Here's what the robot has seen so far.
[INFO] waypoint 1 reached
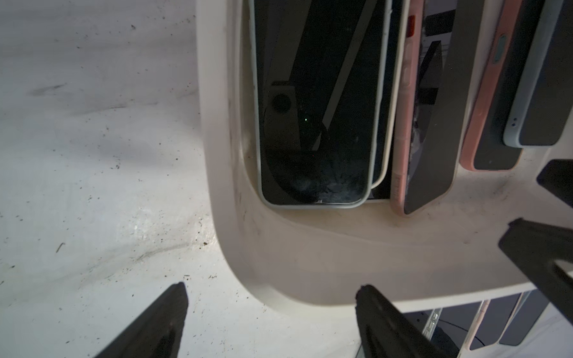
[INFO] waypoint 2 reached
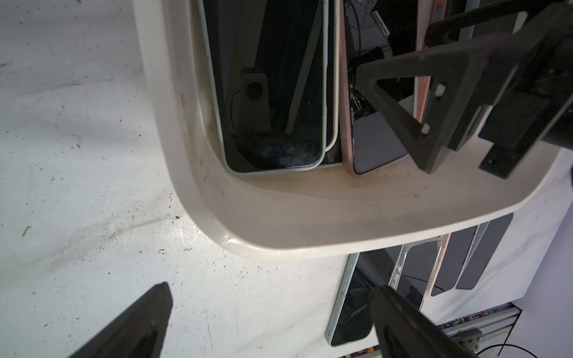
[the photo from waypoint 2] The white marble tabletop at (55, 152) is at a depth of 0.125 m.
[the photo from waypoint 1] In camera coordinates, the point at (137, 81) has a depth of 0.120 m.
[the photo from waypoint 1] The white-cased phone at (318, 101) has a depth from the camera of 0.131 m.
